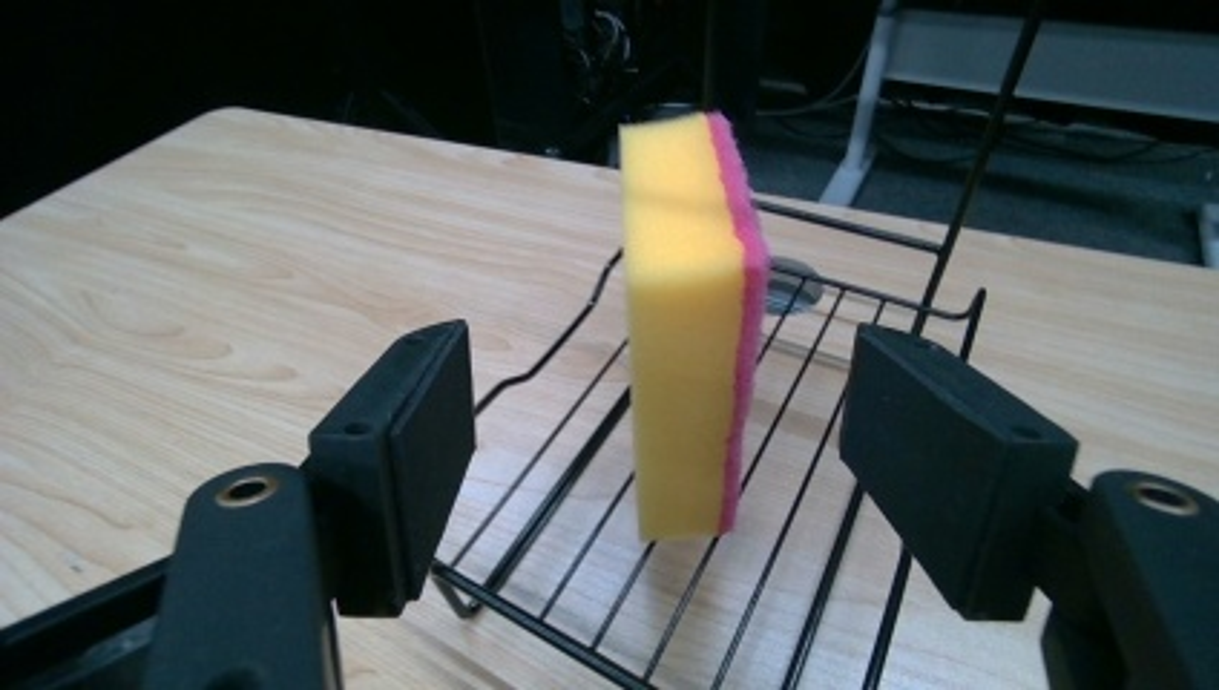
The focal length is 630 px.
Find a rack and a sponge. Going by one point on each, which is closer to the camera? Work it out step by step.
Rack: at (691, 613), depth ≈ 21.8 cm
Sponge: at (697, 251), depth ≈ 12.9 cm
Compare the depths: 12.9 < 21.8
Answer: sponge
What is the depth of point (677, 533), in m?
0.19
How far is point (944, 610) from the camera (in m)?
0.21
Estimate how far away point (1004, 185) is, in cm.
153.8
